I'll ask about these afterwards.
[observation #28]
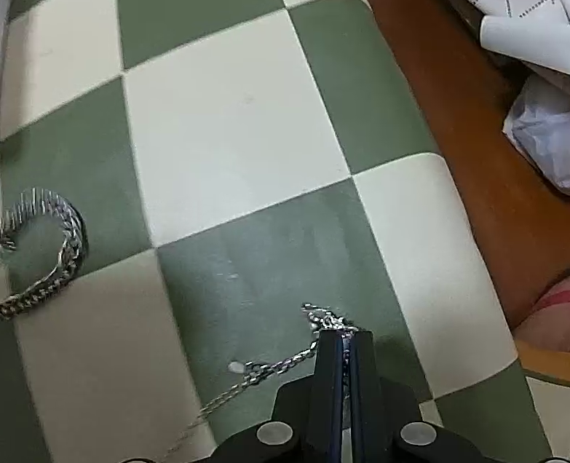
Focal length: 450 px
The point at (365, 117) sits 15 centimeters from the camera.
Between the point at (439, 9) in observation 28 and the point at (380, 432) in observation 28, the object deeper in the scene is the point at (439, 9) in observation 28.
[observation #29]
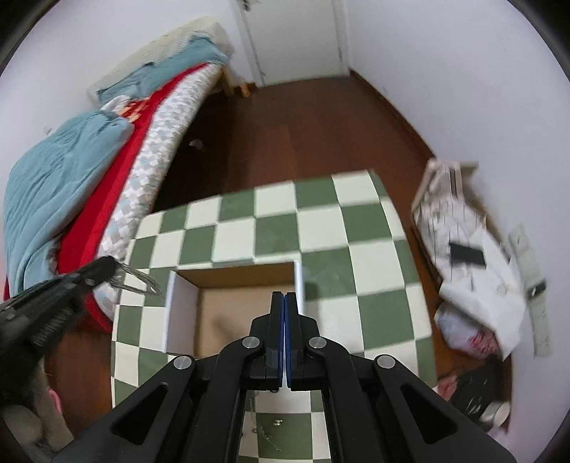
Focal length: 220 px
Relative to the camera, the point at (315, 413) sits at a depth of 21 centimeters.
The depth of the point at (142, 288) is 35 centimeters.
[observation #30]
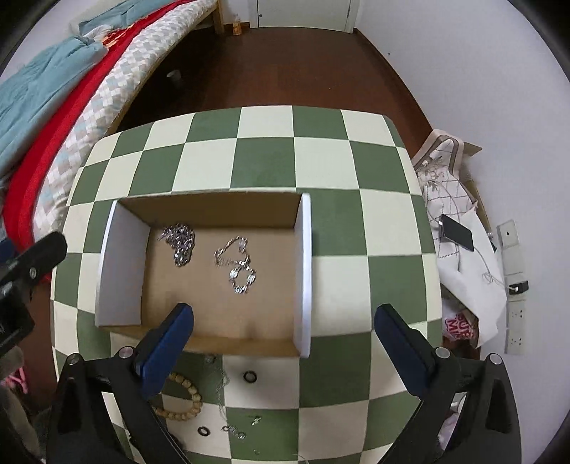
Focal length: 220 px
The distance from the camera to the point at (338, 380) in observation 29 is 6 centimeters.
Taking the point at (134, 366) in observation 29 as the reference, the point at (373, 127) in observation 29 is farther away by 85 centimeters.
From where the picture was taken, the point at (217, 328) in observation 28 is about 15 centimeters away.
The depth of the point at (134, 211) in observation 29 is 49 centimeters.
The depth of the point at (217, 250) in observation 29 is 36 centimeters.
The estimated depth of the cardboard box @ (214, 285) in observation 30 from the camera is 20 centimeters.
